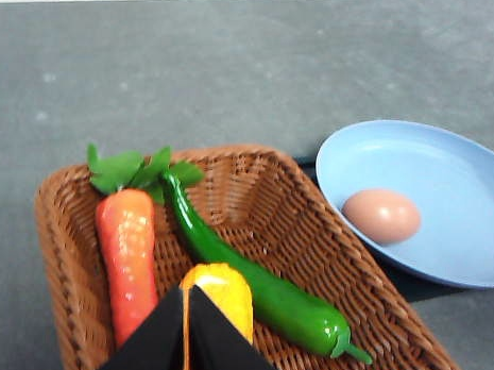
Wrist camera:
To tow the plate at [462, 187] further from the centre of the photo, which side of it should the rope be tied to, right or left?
right
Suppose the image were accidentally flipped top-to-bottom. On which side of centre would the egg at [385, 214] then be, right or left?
right
